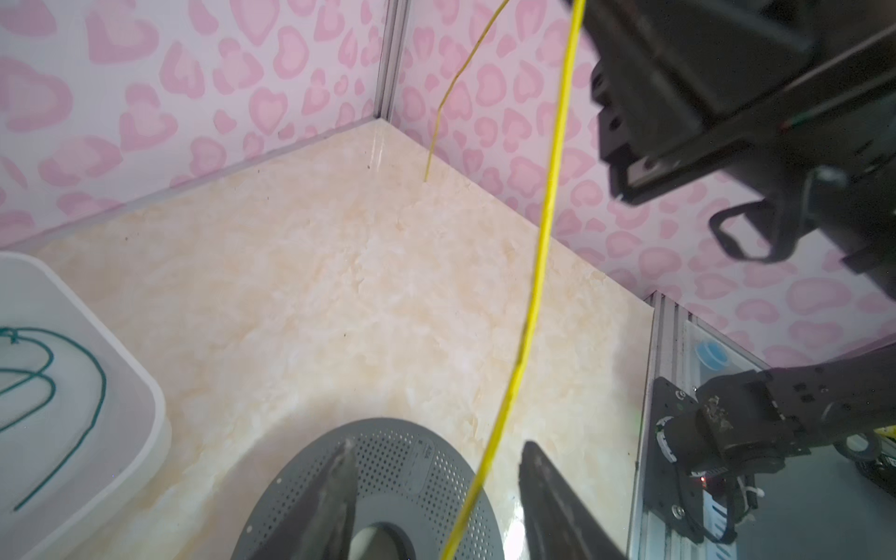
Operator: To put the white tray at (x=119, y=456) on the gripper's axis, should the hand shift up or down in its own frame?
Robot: In the end effector's frame, pointing straight at the white tray at (x=119, y=456) requires the gripper to move down.
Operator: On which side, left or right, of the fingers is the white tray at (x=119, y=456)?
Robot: Left, no doubt.
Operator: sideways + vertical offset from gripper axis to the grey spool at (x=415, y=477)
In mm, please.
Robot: The gripper should go 15 mm left and 173 mm down.
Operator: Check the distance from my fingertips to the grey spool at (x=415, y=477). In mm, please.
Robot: Around 204 mm, I'd say.
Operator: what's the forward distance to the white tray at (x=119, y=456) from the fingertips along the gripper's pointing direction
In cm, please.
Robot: About 11.7 cm along the axis.
